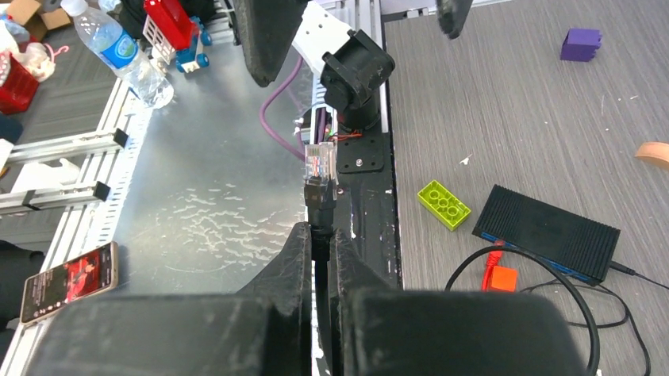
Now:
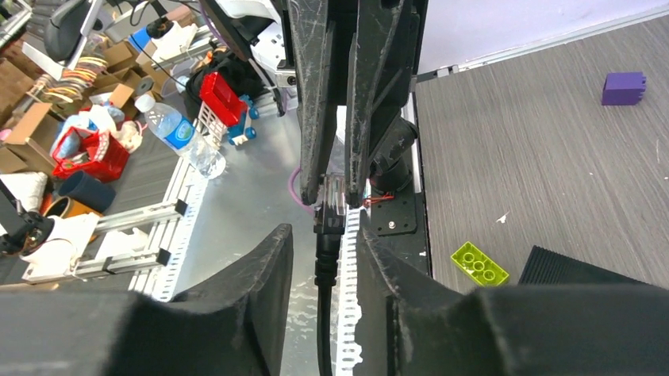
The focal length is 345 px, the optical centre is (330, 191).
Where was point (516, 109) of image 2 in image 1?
[483, 56]
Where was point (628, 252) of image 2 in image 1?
[571, 193]
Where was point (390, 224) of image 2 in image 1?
[358, 161]
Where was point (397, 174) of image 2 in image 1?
[367, 111]
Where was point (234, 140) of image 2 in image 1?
[184, 66]
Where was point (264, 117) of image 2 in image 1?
[218, 44]
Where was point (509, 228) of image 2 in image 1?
[471, 170]
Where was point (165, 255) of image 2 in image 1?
[103, 190]
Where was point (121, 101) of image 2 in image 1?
[23, 17]
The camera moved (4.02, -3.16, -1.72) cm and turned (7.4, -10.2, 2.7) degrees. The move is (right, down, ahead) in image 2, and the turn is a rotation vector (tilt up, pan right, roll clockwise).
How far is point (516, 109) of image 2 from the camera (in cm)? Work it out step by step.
Same point in image 1: (483, 56)
Lens distortion: small
Corrected for the turn = (483, 56) rotated by (-7.4, 10.2, -2.7) degrees = (548, 86)
Shift in x = 548 − 516 = 32 px
Pixels from centre = 548 − 330 = 218 px
Depth = (focal length × move right − pixels from centre × move ahead) ÷ shift = (345 × 4.02 − 218 × (-1.72)) ÷ 32 = (1386.9 − (-374.96)) ÷ 32 = 1761.86 ÷ 32 = 55.1 cm
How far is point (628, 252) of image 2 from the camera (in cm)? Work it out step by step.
Same point in image 1: (571, 193)
Lens distortion: small
Corrected for the turn = (571, 193) rotated by (-7.4, 10.2, -2.7) degrees = (680, 227)
Shift in x = 680 − 628 = 52 px
Pixels from centre = 680 − 330 = 350 px
Depth = (focal length × move right − pixels from centre × move ahead) ÷ shift = (345 × 4.02 − 350 × (-1.72)) ÷ 52 = (1386.9 − (-602)) ÷ 52 = 1988.9 ÷ 52 = 38.2 cm
